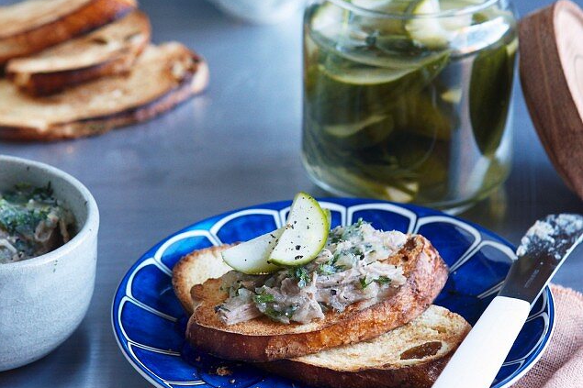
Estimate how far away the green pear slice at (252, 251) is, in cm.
120.8
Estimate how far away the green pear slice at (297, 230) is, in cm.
120.8
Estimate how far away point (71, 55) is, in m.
1.449
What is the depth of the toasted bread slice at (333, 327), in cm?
118.5
